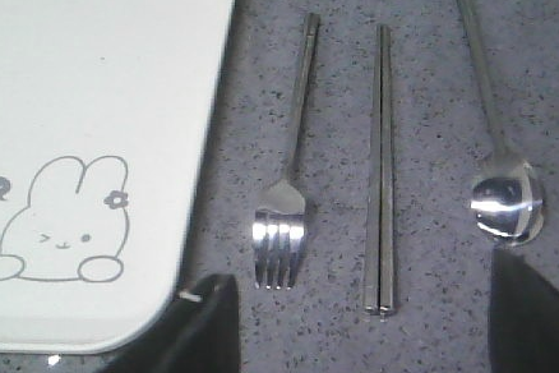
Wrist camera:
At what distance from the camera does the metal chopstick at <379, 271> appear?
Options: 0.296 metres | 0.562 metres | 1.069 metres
0.296 metres
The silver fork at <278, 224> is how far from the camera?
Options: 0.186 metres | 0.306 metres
0.306 metres
